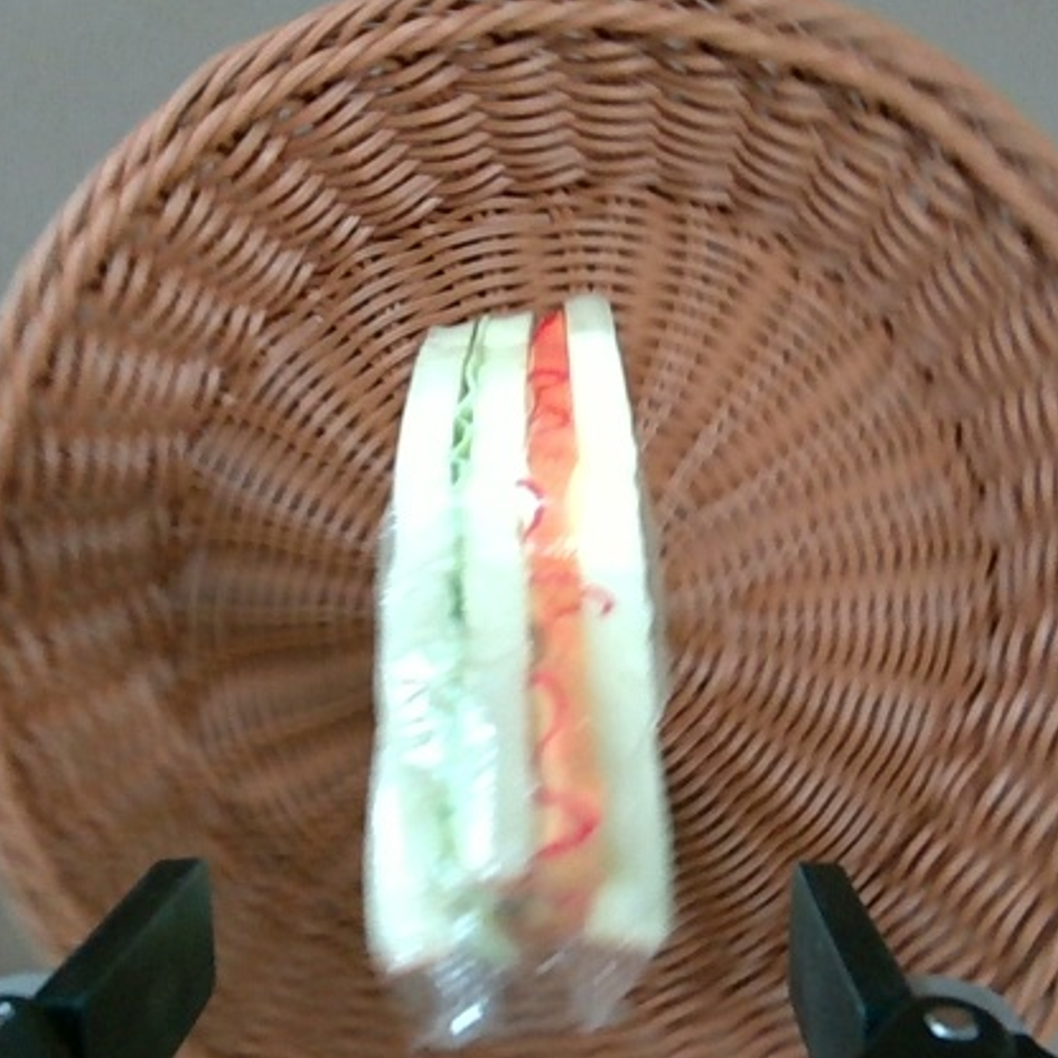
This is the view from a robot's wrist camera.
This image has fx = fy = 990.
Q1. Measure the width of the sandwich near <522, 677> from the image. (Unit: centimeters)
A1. About 5.3 cm.

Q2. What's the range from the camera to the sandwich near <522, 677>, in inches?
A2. About 6.7 in.

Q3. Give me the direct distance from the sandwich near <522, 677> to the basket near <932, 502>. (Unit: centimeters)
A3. About 14.2 cm.

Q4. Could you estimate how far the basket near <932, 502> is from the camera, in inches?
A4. About 10.3 in.

